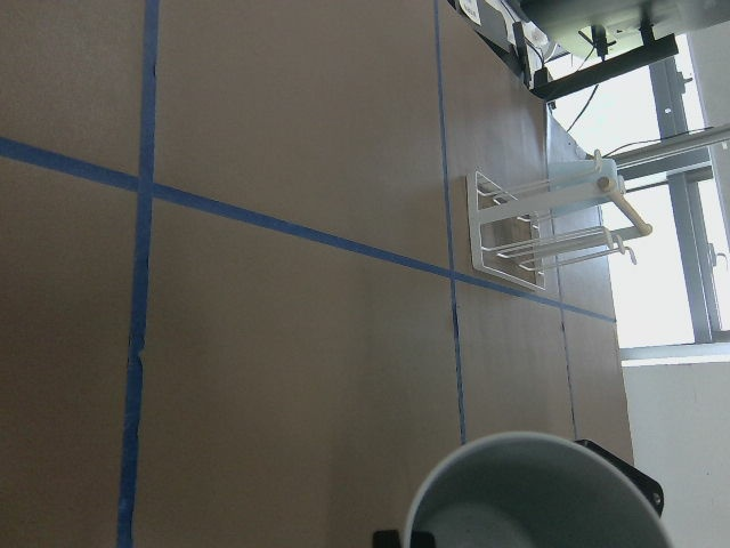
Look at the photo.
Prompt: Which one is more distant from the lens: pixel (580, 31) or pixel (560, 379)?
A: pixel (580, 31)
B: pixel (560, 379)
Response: A

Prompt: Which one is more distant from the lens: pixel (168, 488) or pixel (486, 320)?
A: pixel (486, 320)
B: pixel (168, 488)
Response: A

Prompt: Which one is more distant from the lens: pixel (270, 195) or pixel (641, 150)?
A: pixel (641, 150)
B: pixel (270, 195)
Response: A

